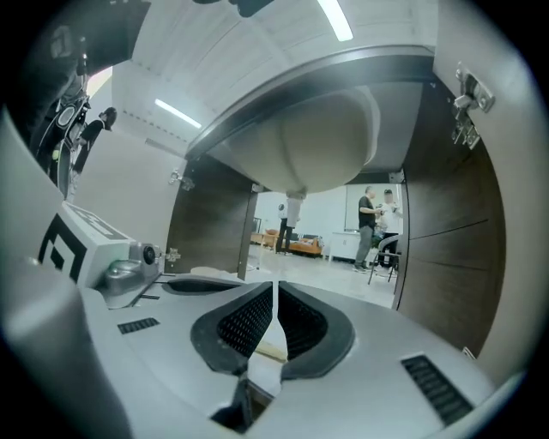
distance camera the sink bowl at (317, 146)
About 28.2 centimetres

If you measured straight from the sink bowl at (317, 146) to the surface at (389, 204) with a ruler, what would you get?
About 290.1 centimetres

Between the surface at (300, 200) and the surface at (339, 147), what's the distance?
About 19.2 centimetres

